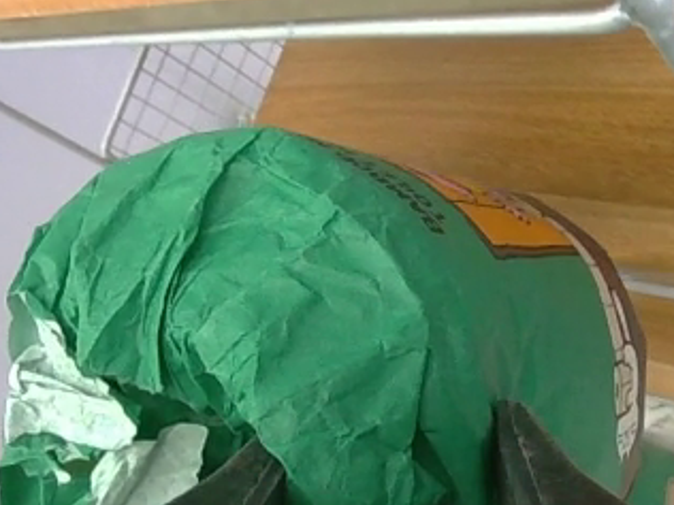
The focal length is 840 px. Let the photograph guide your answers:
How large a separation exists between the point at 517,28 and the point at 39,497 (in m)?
0.118

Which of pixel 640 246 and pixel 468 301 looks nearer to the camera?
pixel 468 301

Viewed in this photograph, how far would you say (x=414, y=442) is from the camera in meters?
0.116

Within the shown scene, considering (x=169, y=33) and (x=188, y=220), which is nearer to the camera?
(x=188, y=220)

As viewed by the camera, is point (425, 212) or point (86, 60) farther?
point (86, 60)

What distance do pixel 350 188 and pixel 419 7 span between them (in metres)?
0.031

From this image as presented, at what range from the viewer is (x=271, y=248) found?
0.424 ft

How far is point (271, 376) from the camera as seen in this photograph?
11.7cm

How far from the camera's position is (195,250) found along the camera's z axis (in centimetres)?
13.4

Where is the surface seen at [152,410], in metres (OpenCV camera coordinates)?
(-0.030, 0.026, 0.142)

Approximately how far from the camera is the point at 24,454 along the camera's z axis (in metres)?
0.154

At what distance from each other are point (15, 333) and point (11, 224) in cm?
63.9

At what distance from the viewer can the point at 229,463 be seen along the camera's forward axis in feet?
0.368

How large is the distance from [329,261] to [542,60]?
22.3 cm

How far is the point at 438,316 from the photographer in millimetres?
122

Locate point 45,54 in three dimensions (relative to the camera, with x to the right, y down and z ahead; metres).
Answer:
(-0.251, -0.171, 0.778)

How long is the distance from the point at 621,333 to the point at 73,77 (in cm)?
70.0

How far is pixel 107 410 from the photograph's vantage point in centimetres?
13.8

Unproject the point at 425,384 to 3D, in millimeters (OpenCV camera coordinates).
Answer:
(13, 19, 117)

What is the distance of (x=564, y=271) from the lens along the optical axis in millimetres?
171

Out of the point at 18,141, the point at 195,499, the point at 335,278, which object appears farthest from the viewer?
the point at 18,141

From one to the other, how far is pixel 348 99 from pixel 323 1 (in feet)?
0.803

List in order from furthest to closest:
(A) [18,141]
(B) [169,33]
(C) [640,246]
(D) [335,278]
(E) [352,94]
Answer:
(A) [18,141], (E) [352,94], (C) [640,246], (B) [169,33], (D) [335,278]
